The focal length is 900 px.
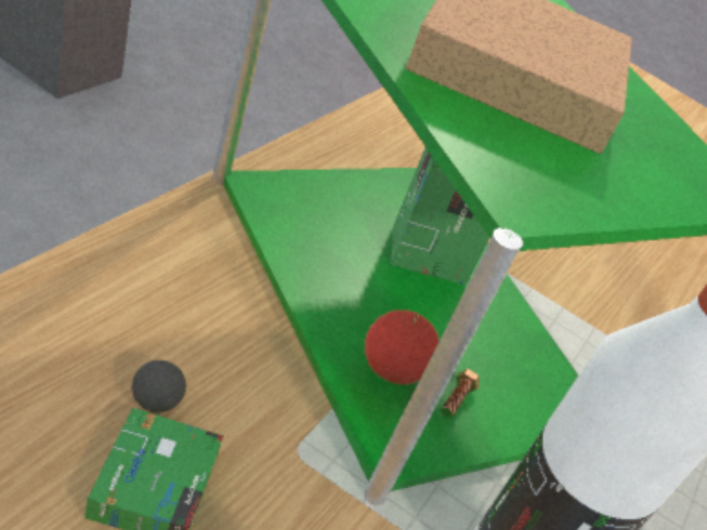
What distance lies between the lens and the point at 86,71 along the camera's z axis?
6.983 feet

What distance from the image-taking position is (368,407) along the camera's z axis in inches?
28.97

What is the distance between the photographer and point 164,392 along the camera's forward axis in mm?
666

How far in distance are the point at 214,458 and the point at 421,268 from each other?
1.054 ft

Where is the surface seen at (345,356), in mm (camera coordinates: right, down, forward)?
(-7, 79, 772)

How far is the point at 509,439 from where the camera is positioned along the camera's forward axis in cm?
75.1

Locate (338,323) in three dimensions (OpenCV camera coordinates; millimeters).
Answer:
(-14, 52, 800)

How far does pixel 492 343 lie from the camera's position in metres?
0.84

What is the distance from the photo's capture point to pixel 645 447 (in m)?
0.49

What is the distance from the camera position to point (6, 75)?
2.12m

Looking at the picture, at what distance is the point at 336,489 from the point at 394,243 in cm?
29.1

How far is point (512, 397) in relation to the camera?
31.13 inches

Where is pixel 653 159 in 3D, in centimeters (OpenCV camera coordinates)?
(21.9, -7.7, 64.5)

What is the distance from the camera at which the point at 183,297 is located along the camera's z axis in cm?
78.8
